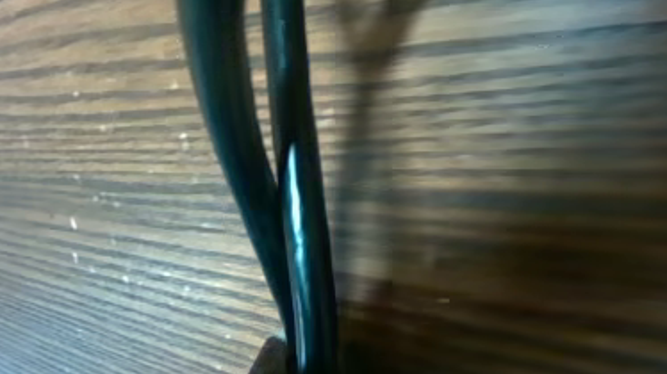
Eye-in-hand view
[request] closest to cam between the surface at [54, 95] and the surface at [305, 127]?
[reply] The surface at [305, 127]
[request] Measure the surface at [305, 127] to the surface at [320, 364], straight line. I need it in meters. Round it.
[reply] Around 0.03 meters
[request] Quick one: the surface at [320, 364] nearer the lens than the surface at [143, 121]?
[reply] Yes
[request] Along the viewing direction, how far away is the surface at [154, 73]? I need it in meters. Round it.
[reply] Around 0.10 meters
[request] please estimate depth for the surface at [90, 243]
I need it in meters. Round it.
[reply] Around 0.14 meters
